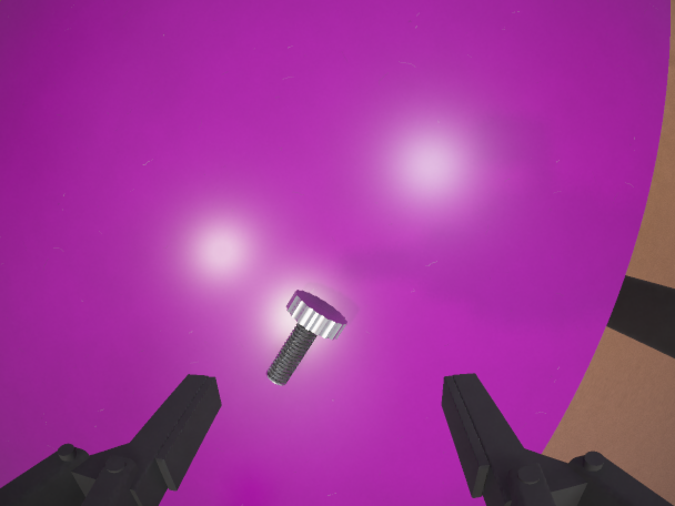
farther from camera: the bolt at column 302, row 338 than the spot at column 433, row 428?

No.

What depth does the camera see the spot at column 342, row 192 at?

Roughly 24.2 cm from the viewpoint.

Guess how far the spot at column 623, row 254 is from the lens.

Somewhere near 25.1 cm.

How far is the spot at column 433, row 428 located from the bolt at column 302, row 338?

Best guess: 13.5 cm.

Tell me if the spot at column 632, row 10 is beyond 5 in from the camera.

Yes.

